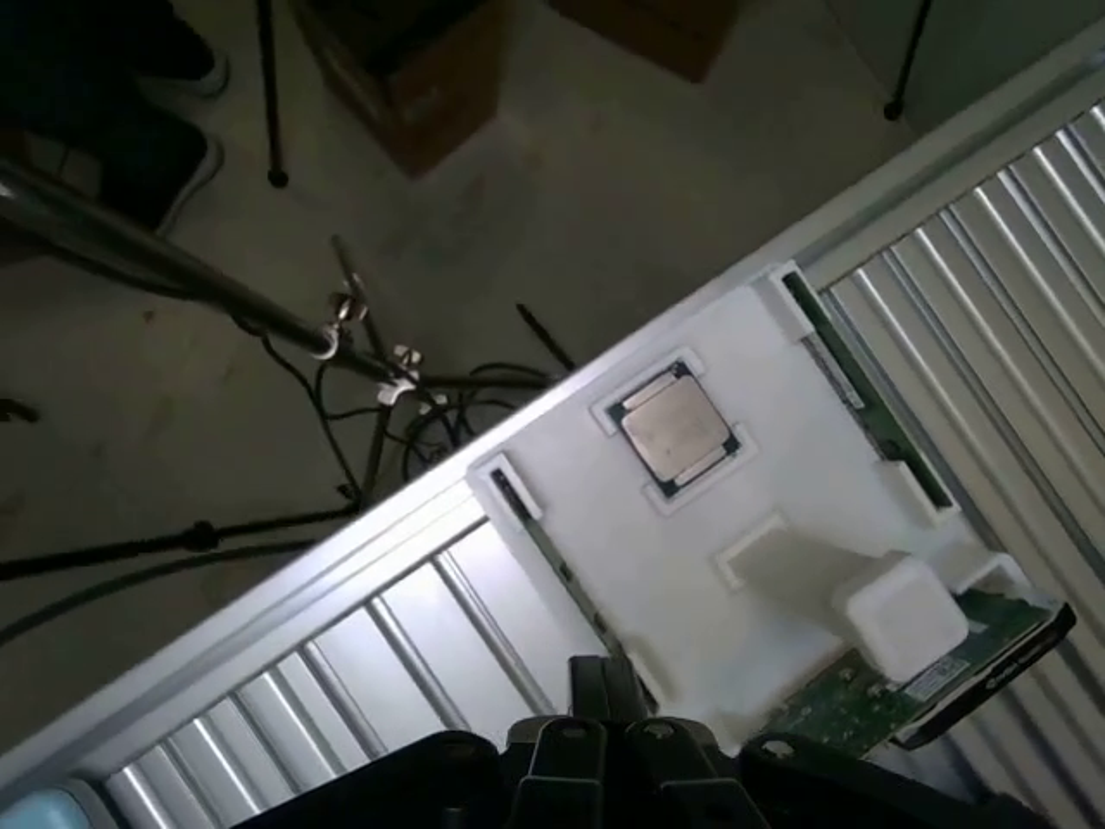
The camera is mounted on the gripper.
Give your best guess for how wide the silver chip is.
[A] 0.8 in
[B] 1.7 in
B
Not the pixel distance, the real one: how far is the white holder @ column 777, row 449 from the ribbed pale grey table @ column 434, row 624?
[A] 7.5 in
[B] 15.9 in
A
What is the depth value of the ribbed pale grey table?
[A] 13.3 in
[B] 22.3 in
A
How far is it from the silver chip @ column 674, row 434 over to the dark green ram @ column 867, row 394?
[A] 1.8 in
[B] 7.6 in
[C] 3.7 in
C
